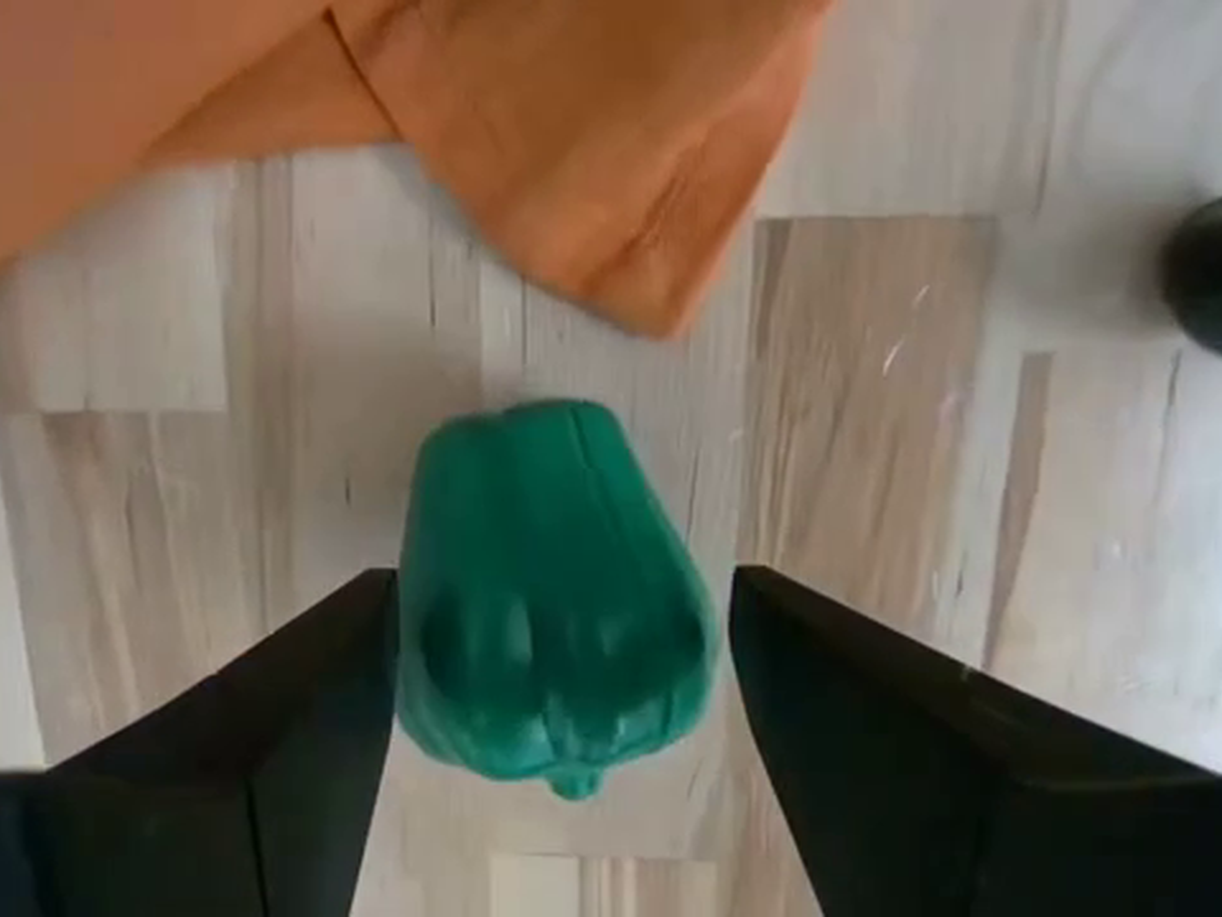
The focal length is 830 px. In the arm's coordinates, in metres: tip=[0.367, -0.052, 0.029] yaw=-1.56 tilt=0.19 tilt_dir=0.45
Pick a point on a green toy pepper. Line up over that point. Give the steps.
Green toy pepper: at (553, 620)
Going straight down, the gripper lands at: (576, 599)
Offset right in the picture ~ -0.003 m
Offset up in the picture ~ 0.000 m
Picture right, in the arm's axes = (cos(yaw), sin(yaw)) = (cos(-1.56), sin(-1.56)) = (0.011, -1.000)
Picture up, in the arm's axes = (-sin(yaw), cos(yaw)) = (1.000, 0.011)
Move = offset right * picture right + offset up * picture up = -0.003 * (0.011, -1.000) + 0.000 * (1.000, 0.011) = (0.000, 0.003) m
Target = tip + move = (0.367, -0.052) + (0.000, 0.003) = (0.367, -0.049) m
Length of the move = sqrt(0.000**2 + 0.003**2) = 0.003 m
Lined up to begin with (within 0.02 m)? 0.003 < 0.02, so yes
